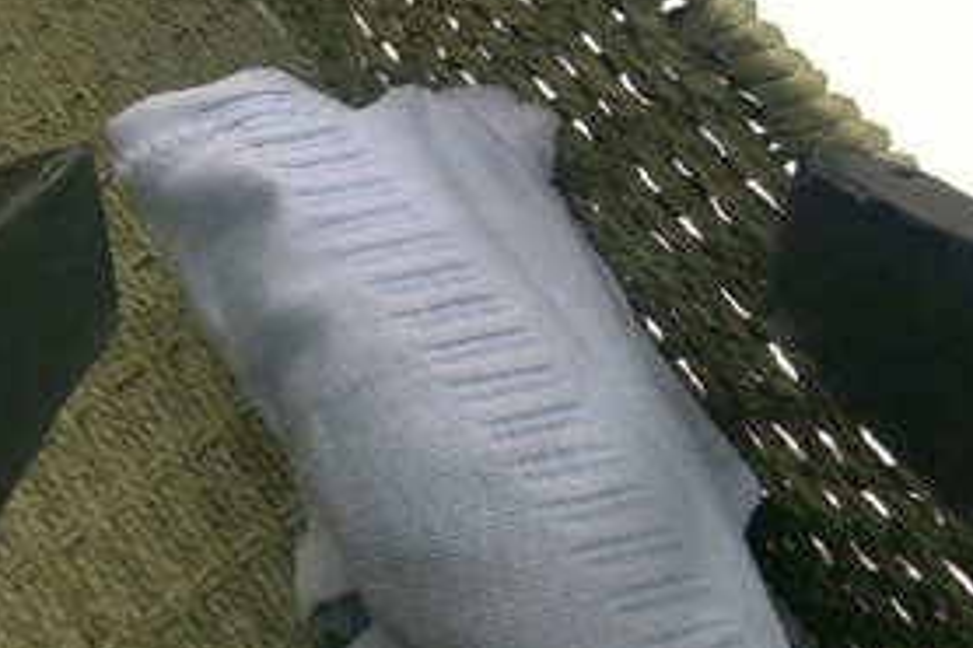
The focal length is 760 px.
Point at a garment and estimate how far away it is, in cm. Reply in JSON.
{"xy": [530, 492], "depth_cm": 10.4}
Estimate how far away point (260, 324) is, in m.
0.125
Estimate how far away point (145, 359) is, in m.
0.190
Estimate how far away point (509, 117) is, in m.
0.137
